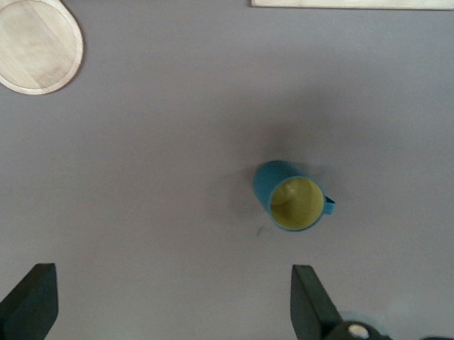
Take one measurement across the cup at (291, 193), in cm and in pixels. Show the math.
Real size: about 11.2 cm
Edge pixels: (270, 162), (312, 224)
Size in the image = sqrt((312 - 270)^2 + (224 - 162)^2) = 75 px
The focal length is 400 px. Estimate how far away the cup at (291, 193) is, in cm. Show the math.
Depth = focal length * real size / size in the image = 400 * 11.2 / 75 = 59.7 cm
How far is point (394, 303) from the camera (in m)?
0.706
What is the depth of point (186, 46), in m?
0.580
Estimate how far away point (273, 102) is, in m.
0.611
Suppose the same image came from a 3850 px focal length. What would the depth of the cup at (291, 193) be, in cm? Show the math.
Depth = focal length * real size / size in the image = 3850 * 11.2 / 75 = 574.9 cm
